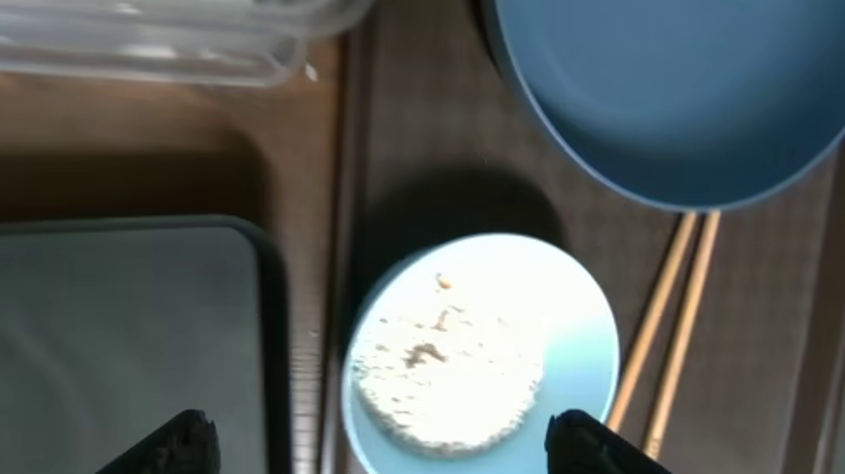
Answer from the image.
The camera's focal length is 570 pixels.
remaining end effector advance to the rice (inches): 5.4
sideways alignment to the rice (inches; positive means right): 1.2
